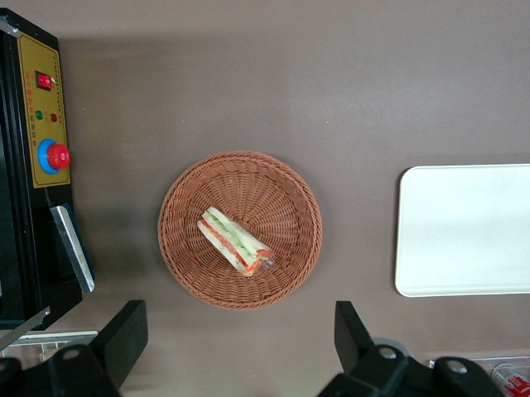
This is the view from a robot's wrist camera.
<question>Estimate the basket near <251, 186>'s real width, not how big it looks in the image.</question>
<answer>291 mm</answer>
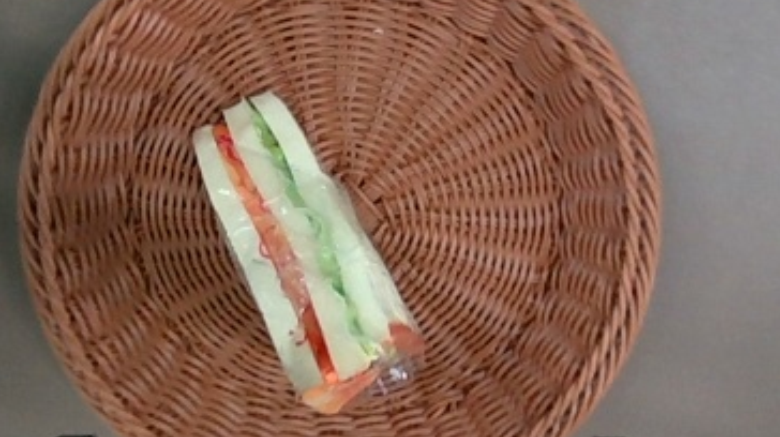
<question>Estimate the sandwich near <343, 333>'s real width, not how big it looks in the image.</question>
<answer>52 mm</answer>
